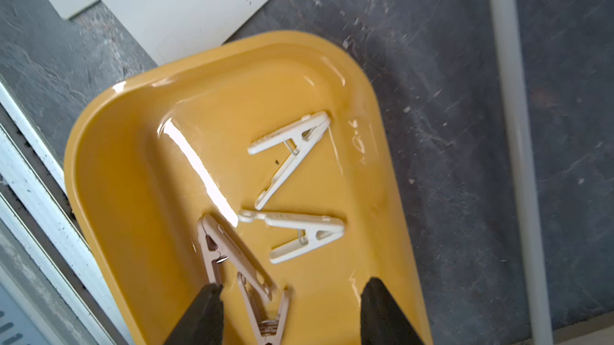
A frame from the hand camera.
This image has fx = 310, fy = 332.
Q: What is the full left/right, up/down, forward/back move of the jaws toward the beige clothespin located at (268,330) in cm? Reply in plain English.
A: 1.7 centimeters to the left, 15.6 centimeters down and 9.4 centimeters forward, relative to the hand.
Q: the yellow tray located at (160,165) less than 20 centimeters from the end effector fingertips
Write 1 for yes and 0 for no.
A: 1
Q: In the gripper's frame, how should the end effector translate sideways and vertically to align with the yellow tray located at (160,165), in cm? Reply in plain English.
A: To line the gripper up with the yellow tray located at (160,165) in its own frame, it should move 9.2 centimeters to the left and 3.0 centimeters down.
